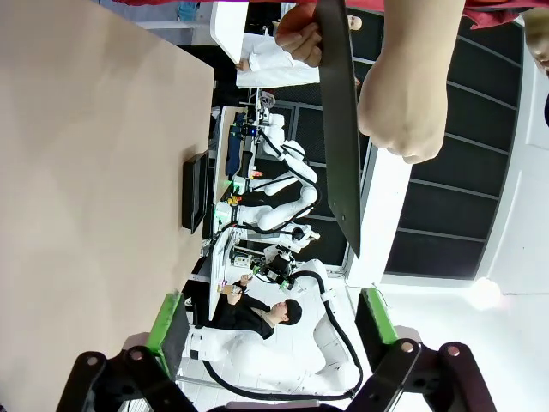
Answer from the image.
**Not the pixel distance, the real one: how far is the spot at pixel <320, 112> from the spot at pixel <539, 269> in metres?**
approx. 4.47 m

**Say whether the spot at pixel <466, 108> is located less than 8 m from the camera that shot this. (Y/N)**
Y

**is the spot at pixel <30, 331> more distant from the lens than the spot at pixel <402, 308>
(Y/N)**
N

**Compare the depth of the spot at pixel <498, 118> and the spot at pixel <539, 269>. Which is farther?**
the spot at pixel <498, 118>

